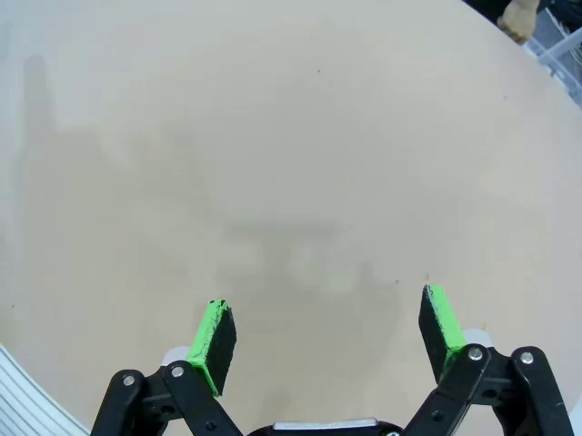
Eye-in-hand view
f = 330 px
- The point at (104, 113) — depth? No need to be exact.
- 24 cm.
- Distance from camera to the point at (483, 125): does it exceed 60 cm? Answer yes or no.
- No.
- How far does the camera sit from the point at (243, 133)? No need to be exact.
- 25 cm.
- Tell me how far into the scene the point at (364, 15) sits, measured from the camera. No need to be exact.
- 26 cm.
- What depth does the camera see the point at (162, 149) at? No need to be exact.
- 24 cm.
- I'd like to know the distance between the point at (104, 113) and the point at (162, 149). No need to be exact.
- 7 cm.
- Compute the depth of the point at (85, 268) in camera coordinates. No need to be exact.
- 23 cm.
- What's the depth to the point at (157, 26)? No need to be exact.
- 25 cm.
